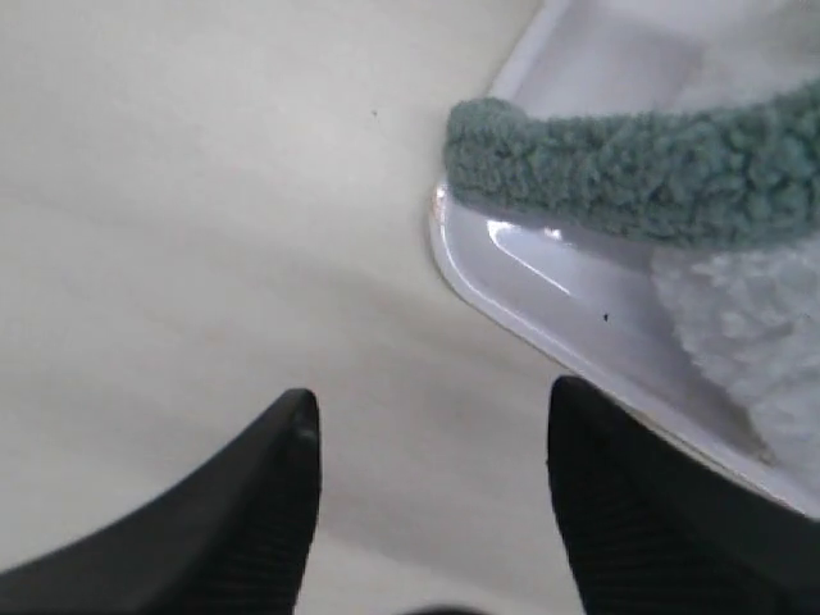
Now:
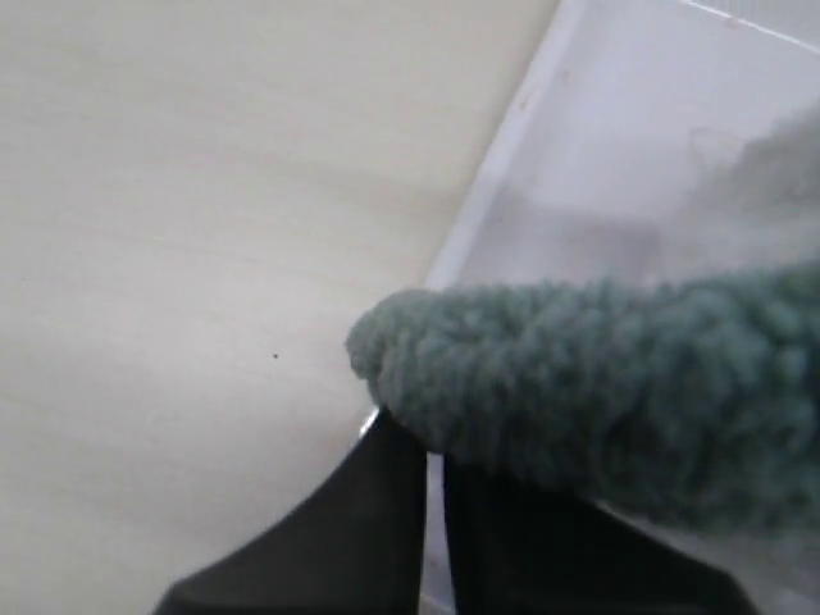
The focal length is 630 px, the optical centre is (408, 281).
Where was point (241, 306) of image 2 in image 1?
[349, 65]
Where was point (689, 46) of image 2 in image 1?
out of view
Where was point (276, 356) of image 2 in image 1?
[374, 112]
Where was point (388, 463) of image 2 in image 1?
on the gripper
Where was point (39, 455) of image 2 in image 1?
[189, 162]
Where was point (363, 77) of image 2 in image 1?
out of view
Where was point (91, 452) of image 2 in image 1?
[229, 166]
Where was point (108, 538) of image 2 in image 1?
[243, 230]
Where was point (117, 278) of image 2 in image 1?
[246, 23]
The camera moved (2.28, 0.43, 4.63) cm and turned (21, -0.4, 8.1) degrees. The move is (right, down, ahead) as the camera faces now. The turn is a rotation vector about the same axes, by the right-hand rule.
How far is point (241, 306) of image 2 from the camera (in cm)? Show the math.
Match in image 1: (349, 65)
Lens distortion: small
Corrected for the turn = (349, 65) rotated by (-21, 0.4, -8.1) degrees = (344, 313)
Shift in x = 344 - 241 = 103 px
Pixels from centre = 344 - 408 = -64 px
Depth = (focal length * move right - pixels from centre * move ahead) / shift = (630 * 2.28 - (-64) * 4.63) / 103 = (1436.4 - (-296.32)) / 103 = 1732.72 / 103 = 16.8 cm
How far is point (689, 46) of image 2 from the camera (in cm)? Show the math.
Match in image 1: out of view, so can't triangulate
Depth by eye: about 19.1 cm
